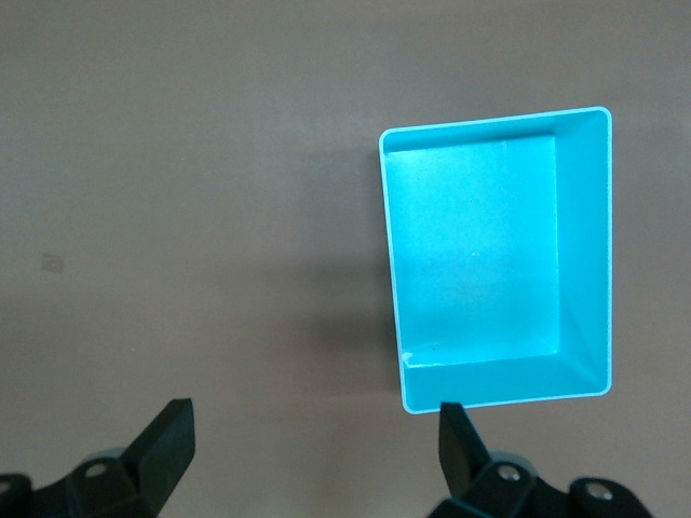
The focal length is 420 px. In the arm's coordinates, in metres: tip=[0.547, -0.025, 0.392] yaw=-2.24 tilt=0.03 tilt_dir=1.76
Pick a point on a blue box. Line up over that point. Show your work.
Blue box: pixel (583, 248)
Spot straight below the gripper: (342, 265)
Gap right in the picture: about 0.289 m
Gap up in the picture: about 0.025 m
Picture right, in the arm's axes = (cos(yaw), sin(yaw)) = (cos(-2.24), sin(-2.24)) = (-0.620, -0.784)
Picture up, in the arm's axes = (-sin(yaw), cos(yaw)) = (0.784, -0.620)
Move = gap right * picture right + gap up * picture up = 0.289 * (-0.620, -0.784) + 0.025 * (0.784, -0.620) = (-0.160, -0.242) m
Goal = tip + move = (0.547, -0.025) + (-0.160, -0.242) = (0.387, -0.267) m
Length of the move = sqrt((-0.160)^2 + (-0.242)^2) = 0.290 m
Lined up before the move (within 0.02 m)? 0.290 >= 0.02, so no
